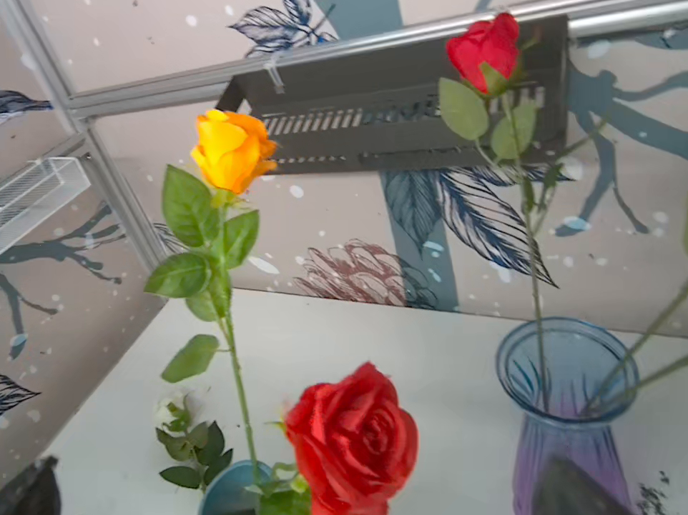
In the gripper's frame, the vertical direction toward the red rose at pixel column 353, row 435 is down.
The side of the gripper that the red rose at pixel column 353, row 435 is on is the right.
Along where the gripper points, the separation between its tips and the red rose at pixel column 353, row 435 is 0.116 m.
